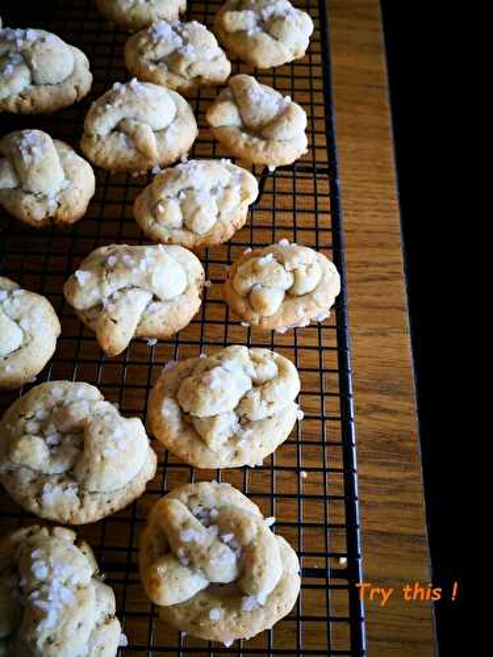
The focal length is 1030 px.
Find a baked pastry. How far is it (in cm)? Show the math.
Location: (216, 564)
Edge pixels: (155, 505), (276, 622)
Apparent size = √((276 - 155)² + (622 - 505)²) = 168 px
Actual size ≈ 5.6 cm
Depth = focal length × actual size / apparent size = 1030 × 5.6 / 168 = 34.3 cm
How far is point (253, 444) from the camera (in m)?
0.373
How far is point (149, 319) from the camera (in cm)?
40.1
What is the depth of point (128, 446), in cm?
36.0
